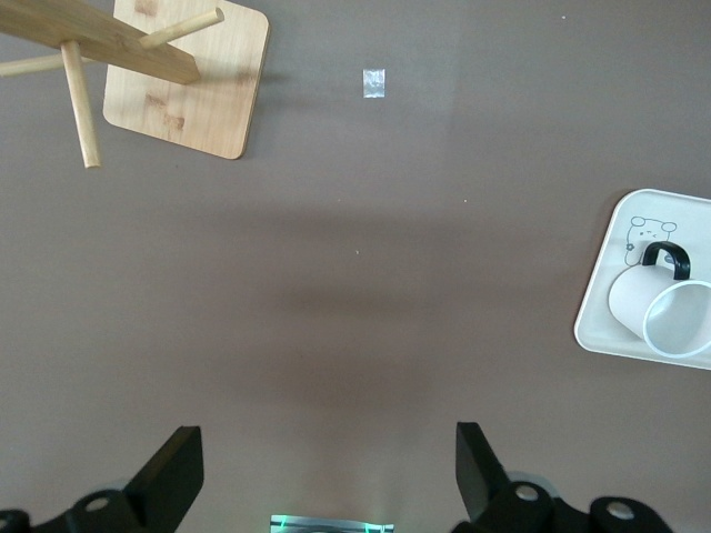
the small scrap at (374, 83) depth along approach from the jaw tips	34.4 centimeters
the small scrap at (374, 83) side relative to gripper (left/right)	right
